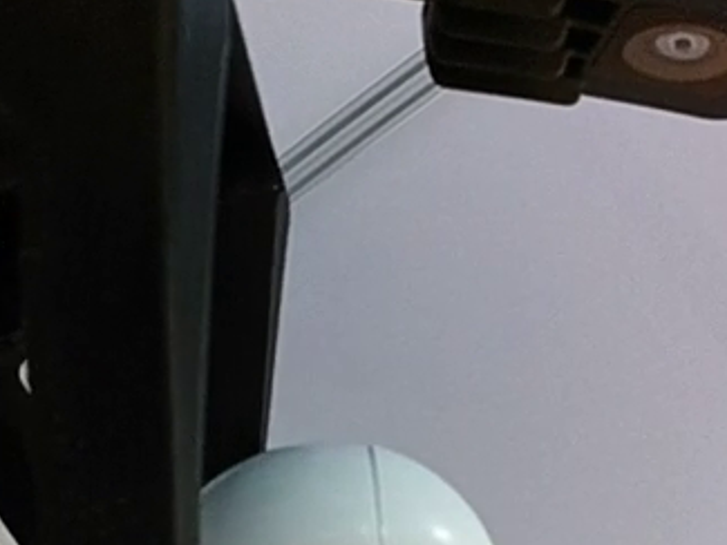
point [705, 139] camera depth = 0.55 metres
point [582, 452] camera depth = 0.51 metres
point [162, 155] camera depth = 0.05 metres
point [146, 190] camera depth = 0.05 metres
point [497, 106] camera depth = 0.65 metres
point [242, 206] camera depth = 0.10 metres
